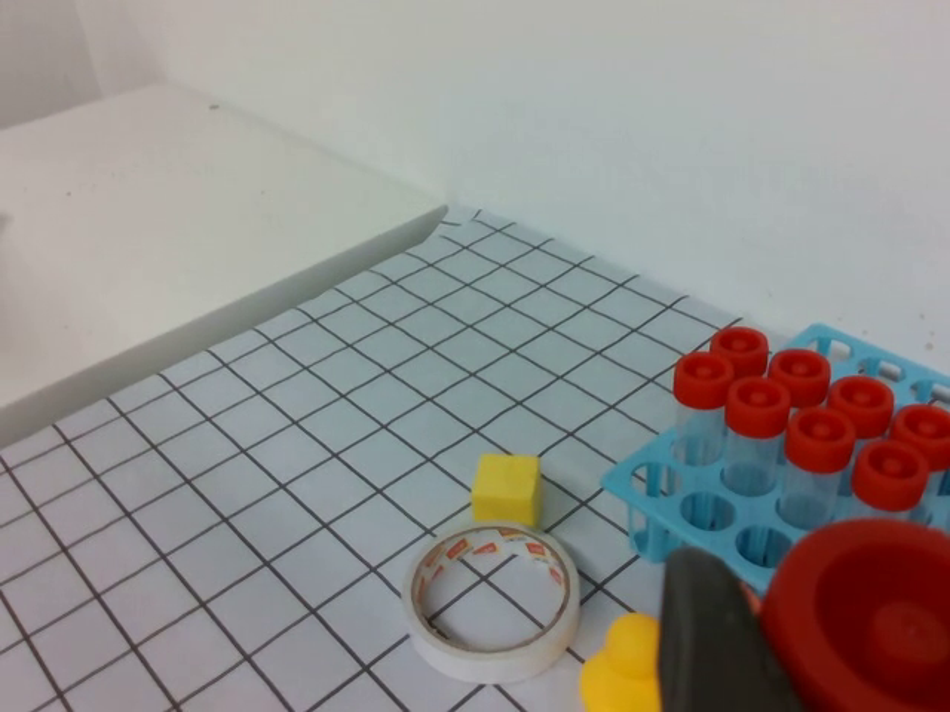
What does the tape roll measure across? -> 90 millimetres
